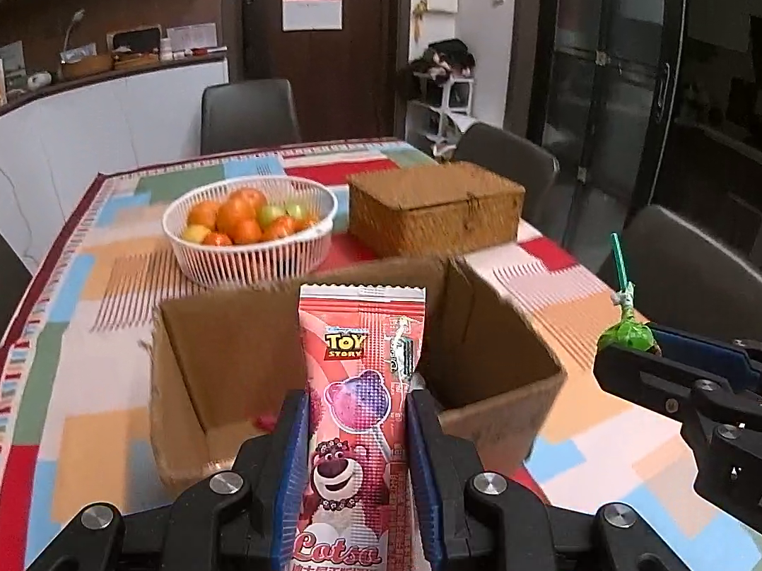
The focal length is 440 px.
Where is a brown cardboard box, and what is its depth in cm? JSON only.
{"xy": [226, 349], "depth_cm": 31.6}
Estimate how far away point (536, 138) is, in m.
1.847
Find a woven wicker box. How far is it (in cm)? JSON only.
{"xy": [438, 208], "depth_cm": 57.9}
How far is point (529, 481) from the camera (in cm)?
32.8
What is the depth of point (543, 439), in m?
0.365
